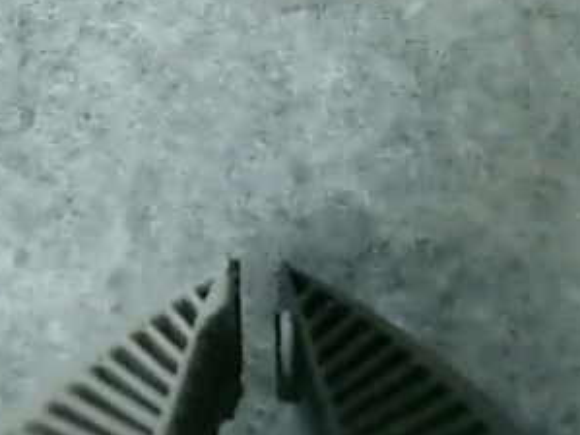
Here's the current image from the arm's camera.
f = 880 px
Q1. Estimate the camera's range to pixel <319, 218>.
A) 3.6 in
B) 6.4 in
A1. B)

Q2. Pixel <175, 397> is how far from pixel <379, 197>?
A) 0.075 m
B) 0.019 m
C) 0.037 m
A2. A)

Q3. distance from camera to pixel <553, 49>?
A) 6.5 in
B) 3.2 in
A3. A)

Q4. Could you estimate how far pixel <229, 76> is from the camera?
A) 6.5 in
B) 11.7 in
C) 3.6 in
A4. A)

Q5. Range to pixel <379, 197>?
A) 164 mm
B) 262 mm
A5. A)

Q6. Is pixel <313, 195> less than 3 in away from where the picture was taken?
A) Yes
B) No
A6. B)

